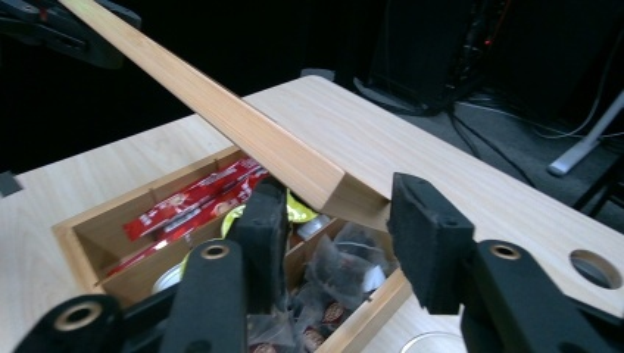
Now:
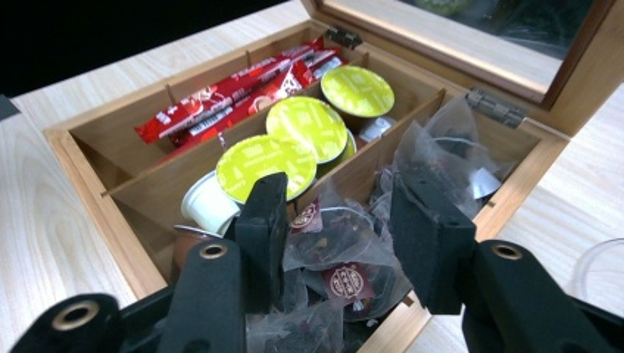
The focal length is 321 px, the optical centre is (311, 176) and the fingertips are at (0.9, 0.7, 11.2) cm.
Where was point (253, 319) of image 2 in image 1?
out of view
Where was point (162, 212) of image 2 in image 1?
[138, 293]
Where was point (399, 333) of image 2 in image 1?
out of view
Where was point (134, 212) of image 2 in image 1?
[117, 294]
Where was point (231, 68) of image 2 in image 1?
[202, 173]
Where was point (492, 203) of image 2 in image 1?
[370, 299]
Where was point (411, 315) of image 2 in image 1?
out of view
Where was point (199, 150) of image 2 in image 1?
[170, 247]
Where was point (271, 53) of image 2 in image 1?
[235, 160]
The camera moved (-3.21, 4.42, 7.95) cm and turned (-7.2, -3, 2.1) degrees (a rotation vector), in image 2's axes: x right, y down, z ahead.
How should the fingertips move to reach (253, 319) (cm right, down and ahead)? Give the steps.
In image 1: out of view, so can't triangulate
Estimated depth: about 14.0 cm
Right of the camera = (x - centre x) * depth / focal length = (253 - 311) * 14.0 / 321 = -2.5 cm
Down from the camera = (y - centre y) * depth / focal length = (319 - 176) * 14.0 / 321 = 6.2 cm
Offset = (right, down, depth) - fingertips = (-2.5, 6.2, 14.0) - (0.9, 0.7, 11.2) = (-3.4, 5.5, 2.8) cm
Is that point where the fingertips would close? no
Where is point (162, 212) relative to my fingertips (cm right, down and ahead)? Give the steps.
In image 1: (138, 293)
Lens distortion: small
Corrected for the turn = (138, 293) rotated by (7.2, 3, -2.1) degrees = (168, 252)
Disparity in y = 252 - 212 = 40 px
Pixels from centre = 252 - 176 = 76 px
Depth = (focal length * move down - pixels from centre * move ahead) / disparity = (321 * 4.42 - 76 * 7.95) / 40 = (1418.82 - 604.2) / 40 = 814.62 / 40 = 20.4 cm
Right of the camera = (x - centre x) * depth / focal length = (162 - 311) * 20.4 / 321 = -9.5 cm
Down from the camera = (y - centre y) * depth / focal length = (212 - 176) * 20.4 / 321 = 2.3 cm
Offset = (right, down, depth) - fingertips = (-9.5, 2.3, 20.4) - (0.9, 0.7, 11.2) = (-10.4, 1.6, 9.2) cm
Is that point where the fingertips would close? no
